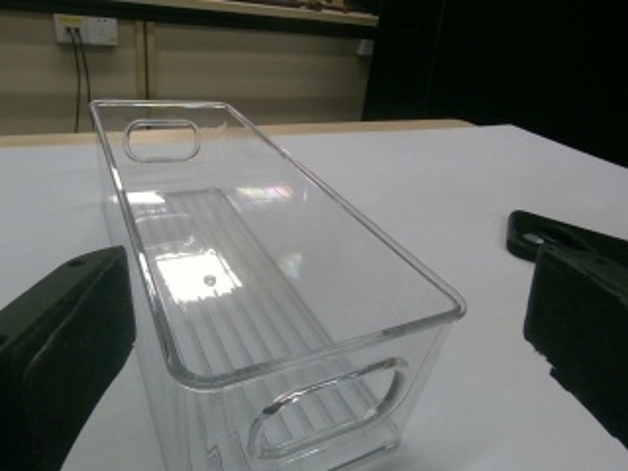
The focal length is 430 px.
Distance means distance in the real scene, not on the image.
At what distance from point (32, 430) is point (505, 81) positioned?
1419mm

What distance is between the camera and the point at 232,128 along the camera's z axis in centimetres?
31.1

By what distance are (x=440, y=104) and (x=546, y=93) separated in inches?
16.27

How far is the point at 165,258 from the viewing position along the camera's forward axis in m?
0.27

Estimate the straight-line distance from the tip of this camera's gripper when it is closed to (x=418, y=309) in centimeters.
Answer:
6.6

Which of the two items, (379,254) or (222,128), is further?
(222,128)

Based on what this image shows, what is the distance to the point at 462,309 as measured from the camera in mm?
145

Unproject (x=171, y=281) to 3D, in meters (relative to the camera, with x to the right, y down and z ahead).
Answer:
(-0.085, 0.027, 0.248)

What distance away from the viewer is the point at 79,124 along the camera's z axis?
4.501ft

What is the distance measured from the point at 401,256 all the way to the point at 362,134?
1.360 ft

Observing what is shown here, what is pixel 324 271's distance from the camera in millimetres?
230

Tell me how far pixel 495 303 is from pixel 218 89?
1.52 meters

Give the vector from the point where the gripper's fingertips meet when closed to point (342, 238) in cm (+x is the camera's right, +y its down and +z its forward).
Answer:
(1.1, -0.6, 9.4)

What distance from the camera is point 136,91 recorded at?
4.679 ft

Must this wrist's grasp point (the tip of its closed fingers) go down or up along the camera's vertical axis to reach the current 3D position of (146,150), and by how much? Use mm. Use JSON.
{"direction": "up", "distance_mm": 73}

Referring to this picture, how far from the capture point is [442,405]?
0.20m

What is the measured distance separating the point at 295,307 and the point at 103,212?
16.7cm

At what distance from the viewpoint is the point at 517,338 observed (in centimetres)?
25.5

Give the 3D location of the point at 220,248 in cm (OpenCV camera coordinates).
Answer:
(-6.3, 0.9, 28.5)

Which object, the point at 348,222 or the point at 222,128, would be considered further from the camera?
the point at 222,128

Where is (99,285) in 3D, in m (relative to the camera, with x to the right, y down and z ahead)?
(-0.041, 0.009, 0.078)

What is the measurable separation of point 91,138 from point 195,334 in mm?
356

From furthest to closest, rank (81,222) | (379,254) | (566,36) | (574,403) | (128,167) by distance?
1. (566,36)
2. (128,167)
3. (81,222)
4. (574,403)
5. (379,254)

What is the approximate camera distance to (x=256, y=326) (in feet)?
0.74

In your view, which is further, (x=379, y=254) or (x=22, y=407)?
(x=379, y=254)

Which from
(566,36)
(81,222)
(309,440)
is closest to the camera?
(309,440)

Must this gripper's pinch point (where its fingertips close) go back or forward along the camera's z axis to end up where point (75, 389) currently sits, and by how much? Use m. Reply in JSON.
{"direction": "back", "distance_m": 0.044}
